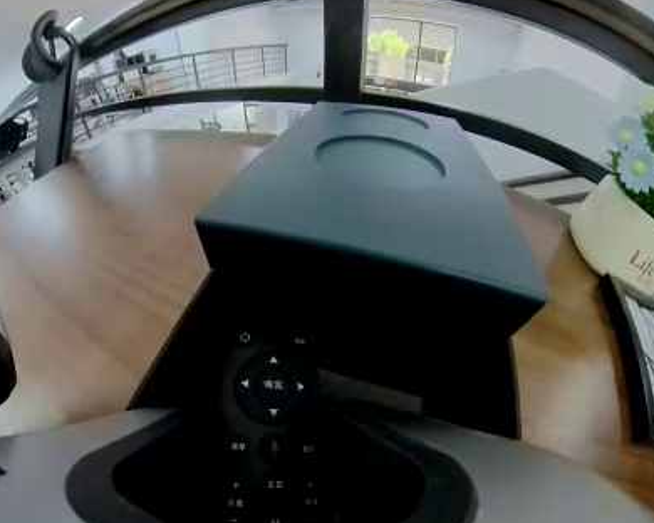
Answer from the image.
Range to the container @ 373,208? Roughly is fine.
11 cm
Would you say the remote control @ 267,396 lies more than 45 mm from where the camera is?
yes
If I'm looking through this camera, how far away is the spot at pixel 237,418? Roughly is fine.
8 cm
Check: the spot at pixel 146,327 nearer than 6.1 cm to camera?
no
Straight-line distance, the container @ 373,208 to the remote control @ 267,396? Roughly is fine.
9 cm
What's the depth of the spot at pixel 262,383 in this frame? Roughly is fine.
9 cm
